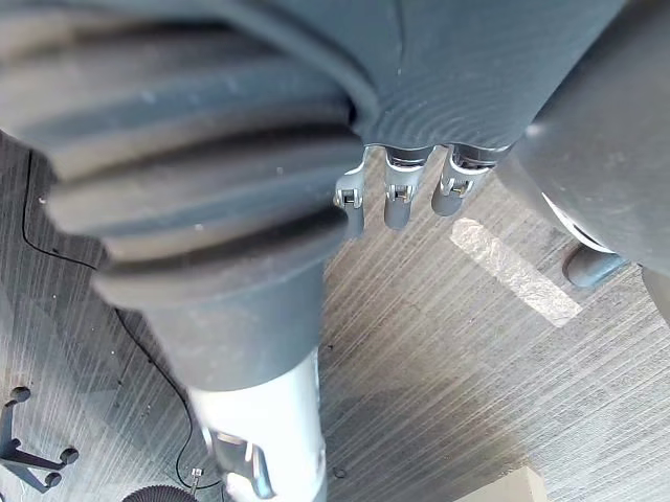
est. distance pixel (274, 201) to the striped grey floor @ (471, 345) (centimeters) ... 70.0
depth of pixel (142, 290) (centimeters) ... 5.1
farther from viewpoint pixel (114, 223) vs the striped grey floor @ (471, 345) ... striped grey floor @ (471, 345)
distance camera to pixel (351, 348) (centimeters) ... 72.3
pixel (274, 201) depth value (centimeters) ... 5.4
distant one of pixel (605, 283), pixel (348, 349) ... pixel (348, 349)
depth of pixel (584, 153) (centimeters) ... 9.7
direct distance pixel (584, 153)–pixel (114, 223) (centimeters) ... 12.5
